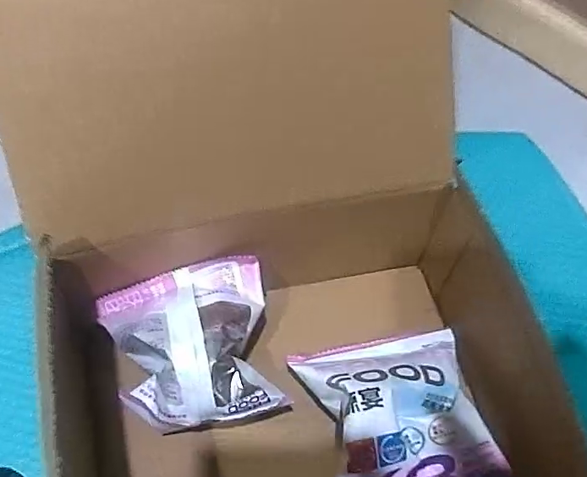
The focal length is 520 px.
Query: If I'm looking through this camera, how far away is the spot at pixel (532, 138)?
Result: Estimated at 46.2 cm.
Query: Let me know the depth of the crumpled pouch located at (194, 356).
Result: Roughly 25.5 cm from the viewpoint.
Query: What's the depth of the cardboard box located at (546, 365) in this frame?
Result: Somewhere near 20.3 cm.
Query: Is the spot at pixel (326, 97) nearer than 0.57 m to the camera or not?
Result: Yes
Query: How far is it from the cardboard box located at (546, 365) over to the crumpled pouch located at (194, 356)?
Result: Close to 17.0 cm.
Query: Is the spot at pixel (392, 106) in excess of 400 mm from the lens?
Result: No
